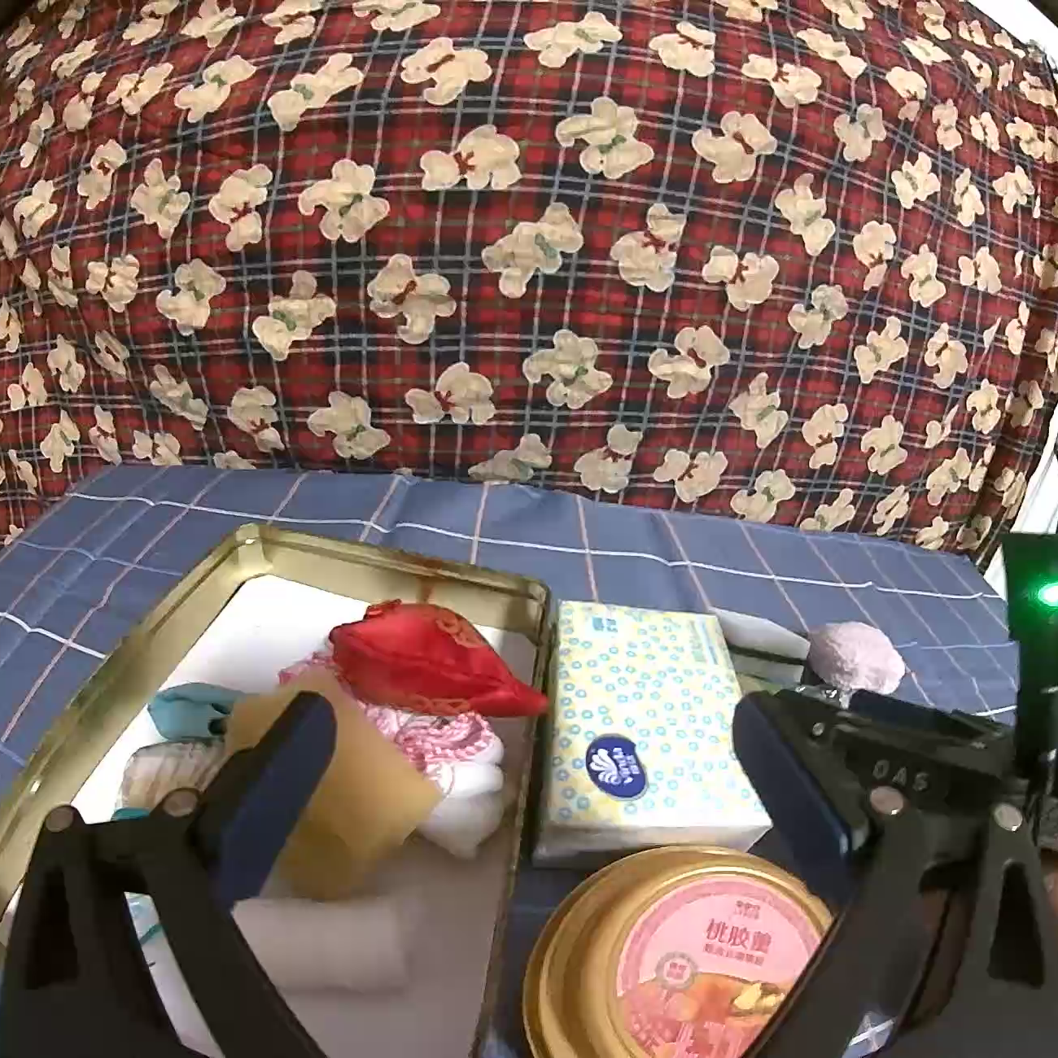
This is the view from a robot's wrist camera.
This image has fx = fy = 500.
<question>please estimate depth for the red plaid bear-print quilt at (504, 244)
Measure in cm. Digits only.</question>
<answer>33.0</answer>
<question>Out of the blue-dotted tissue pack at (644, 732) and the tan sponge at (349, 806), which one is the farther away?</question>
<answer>blue-dotted tissue pack</answer>
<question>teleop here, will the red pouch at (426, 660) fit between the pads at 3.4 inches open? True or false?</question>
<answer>True</answer>
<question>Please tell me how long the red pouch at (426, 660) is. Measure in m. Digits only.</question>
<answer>0.067</answer>
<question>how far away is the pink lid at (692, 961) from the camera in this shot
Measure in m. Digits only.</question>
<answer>0.110</answer>
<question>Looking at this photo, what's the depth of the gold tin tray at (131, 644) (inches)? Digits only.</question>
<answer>7.1</answer>
